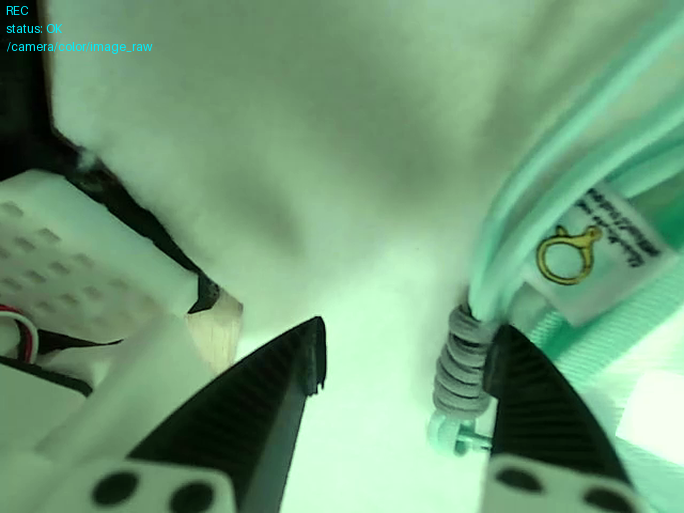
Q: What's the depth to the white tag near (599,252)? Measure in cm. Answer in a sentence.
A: That's 12.3 centimeters.
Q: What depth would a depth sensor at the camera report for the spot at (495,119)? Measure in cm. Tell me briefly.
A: 11.8 centimeters from the camera.
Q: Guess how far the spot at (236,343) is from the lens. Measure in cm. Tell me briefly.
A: 16.1 centimeters, roughly.
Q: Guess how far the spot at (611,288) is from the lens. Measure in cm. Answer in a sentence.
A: That's 12.5 centimeters.
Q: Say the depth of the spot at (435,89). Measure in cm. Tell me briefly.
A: 11.7 centimeters.
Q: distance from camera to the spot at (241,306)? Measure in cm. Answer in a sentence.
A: The camera is 15.4 centimeters from the spot at (241,306).
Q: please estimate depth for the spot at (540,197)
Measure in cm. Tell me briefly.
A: 12.4 centimeters from the camera.
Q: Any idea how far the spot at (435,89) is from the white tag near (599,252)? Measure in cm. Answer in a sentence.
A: The distance is about 5.8 centimeters.
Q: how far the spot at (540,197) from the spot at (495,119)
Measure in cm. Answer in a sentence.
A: That's roughly 2.4 centimeters.
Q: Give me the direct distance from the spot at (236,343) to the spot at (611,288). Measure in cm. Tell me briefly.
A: Approximately 11.3 centimeters.
